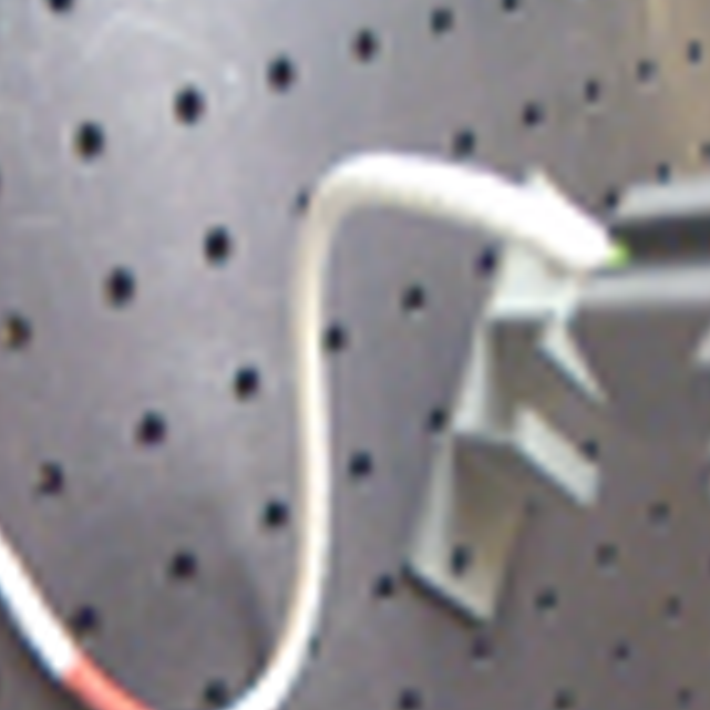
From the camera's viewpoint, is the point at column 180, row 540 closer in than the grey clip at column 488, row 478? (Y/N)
Y
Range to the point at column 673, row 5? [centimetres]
32.9
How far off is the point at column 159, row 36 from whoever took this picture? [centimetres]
23.6
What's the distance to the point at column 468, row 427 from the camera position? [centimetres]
27.3
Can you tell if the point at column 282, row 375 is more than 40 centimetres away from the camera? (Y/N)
N
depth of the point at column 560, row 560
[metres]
0.303
